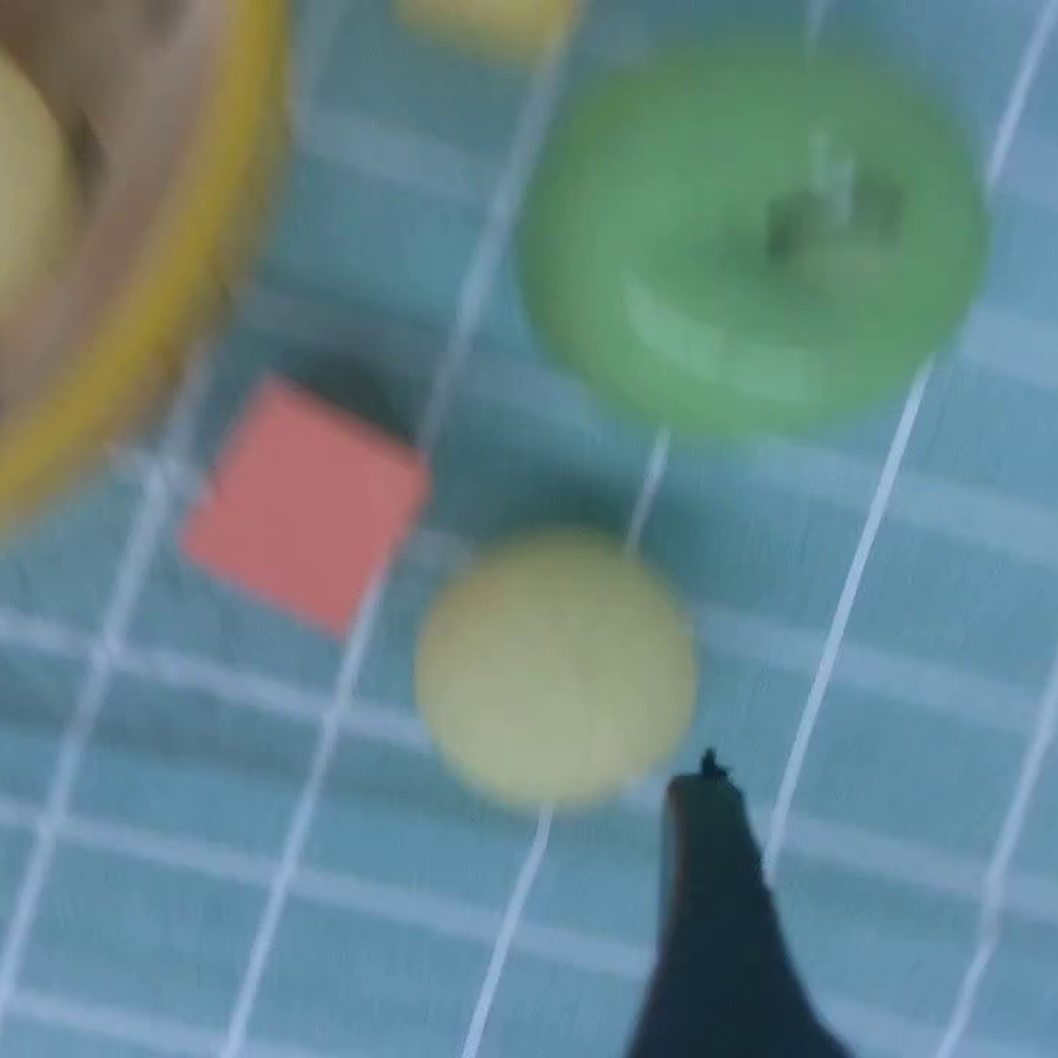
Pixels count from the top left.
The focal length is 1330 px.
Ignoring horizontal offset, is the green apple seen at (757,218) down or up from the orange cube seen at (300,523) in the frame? up
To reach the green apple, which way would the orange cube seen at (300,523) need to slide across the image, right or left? right
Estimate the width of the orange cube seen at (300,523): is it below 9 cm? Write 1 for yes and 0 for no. 1
